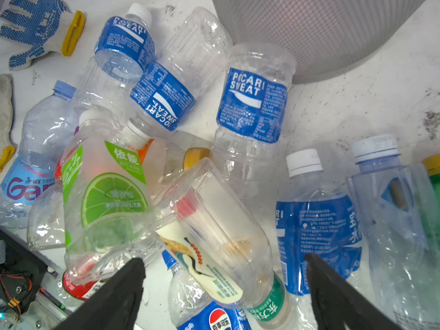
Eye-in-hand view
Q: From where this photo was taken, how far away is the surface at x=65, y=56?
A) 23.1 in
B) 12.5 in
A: B
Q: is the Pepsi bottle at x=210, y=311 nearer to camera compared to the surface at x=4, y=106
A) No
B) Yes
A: B
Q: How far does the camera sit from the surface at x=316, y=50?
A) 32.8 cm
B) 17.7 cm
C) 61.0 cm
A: B
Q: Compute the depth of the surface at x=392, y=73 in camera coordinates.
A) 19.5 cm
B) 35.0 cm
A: A
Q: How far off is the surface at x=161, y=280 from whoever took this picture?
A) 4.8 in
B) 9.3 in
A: B
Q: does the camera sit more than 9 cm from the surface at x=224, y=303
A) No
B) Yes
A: B
